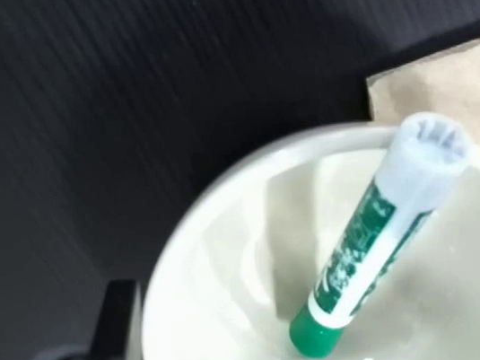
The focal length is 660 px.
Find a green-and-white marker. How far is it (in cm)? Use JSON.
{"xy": [426, 159], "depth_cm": 15.1}
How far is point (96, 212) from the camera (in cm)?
24.6
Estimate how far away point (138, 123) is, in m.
0.232
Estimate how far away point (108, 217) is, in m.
0.247
